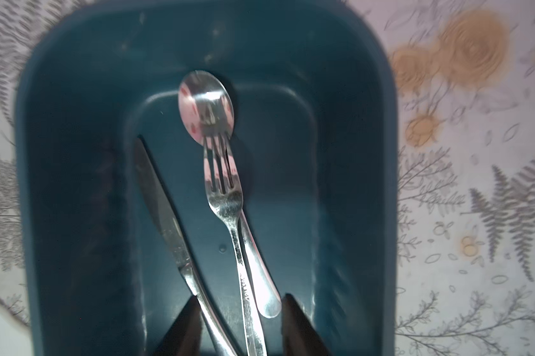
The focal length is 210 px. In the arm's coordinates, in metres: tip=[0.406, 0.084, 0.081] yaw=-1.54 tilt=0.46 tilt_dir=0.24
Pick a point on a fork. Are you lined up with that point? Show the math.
Fork: pixel (224, 194)
Where the gripper would land: (247, 258)
Error right in the image: about -0.016 m
Error up in the image: about 0.045 m
Image right, in the arm's axes = (cos(yaw), sin(yaw)) = (cos(-1.54), sin(-1.54)) = (0.031, -1.000)
Image up, in the arm's axes = (-sin(yaw), cos(yaw)) = (1.000, 0.031)
Move = error right * image right + error up * image up = -0.016 * (0.031, -1.000) + 0.045 * (1.000, 0.031) = (0.045, 0.017) m
New position = tip + move = (0.406, 0.084) + (0.045, 0.017) = (0.451, 0.101) m
Distance to move = sqrt(0.045^2 + 0.017^2) = 0.048 m
Lined up (within 0.02 m)? 0.048 >= 0.02, so no
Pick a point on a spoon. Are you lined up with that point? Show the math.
Spoon: pixel (205, 102)
Where the gripper would land: (247, 258)
Error right in the image: about -0.026 m
Error up in the image: about 0.099 m
Image right, in the arm's axes = (cos(yaw), sin(yaw)) = (cos(-1.54), sin(-1.54)) = (0.031, -1.000)
Image up, in the arm's axes = (-sin(yaw), cos(yaw)) = (1.000, 0.031)
Move = error right * image right + error up * image up = -0.026 * (0.031, -1.000) + 0.099 * (1.000, 0.031) = (0.098, 0.029) m
New position = tip + move = (0.406, 0.084) + (0.098, 0.029) = (0.504, 0.113) m
Distance to move = sqrt(0.098^2 + 0.029^2) = 0.102 m
Lined up (within 0.02 m)? 0.102 >= 0.02, so no
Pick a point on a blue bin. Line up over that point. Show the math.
Blue bin: pixel (296, 56)
Where the gripper would land: (247, 258)
Error right in the image: about 0.029 m
Error up in the image: about 0.114 m
Image right, in the arm's axes = (cos(yaw), sin(yaw)) = (cos(-1.54), sin(-1.54)) = (0.031, -1.000)
Image up, in the arm's axes = (-sin(yaw), cos(yaw)) = (1.000, 0.031)
Move = error right * image right + error up * image up = 0.029 * (0.031, -1.000) + 0.114 * (1.000, 0.031) = (0.115, -0.025) m
New position = tip + move = (0.406, 0.084) + (0.115, -0.025) = (0.521, 0.059) m
Distance to move = sqrt(0.115^2 + (-0.025)^2) = 0.118 m
Lined up to begin with (within 0.02 m)? 0.118 >= 0.02, so no
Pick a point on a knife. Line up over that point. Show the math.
Knife: pixel (154, 195)
Where the gripper would land: (247, 258)
Error right in the image: about -0.069 m
Error up in the image: about 0.043 m
Image right, in the arm's axes = (cos(yaw), sin(yaw)) = (cos(-1.54), sin(-1.54)) = (0.031, -1.000)
Image up, in the arm's axes = (-sin(yaw), cos(yaw)) = (1.000, 0.031)
Move = error right * image right + error up * image up = -0.069 * (0.031, -1.000) + 0.043 * (1.000, 0.031) = (0.041, 0.070) m
New position = tip + move = (0.406, 0.084) + (0.041, 0.070) = (0.447, 0.154) m
Distance to move = sqrt(0.041^2 + 0.070^2) = 0.081 m
Lined up to begin with (within 0.02 m)? 0.081 >= 0.02, so no
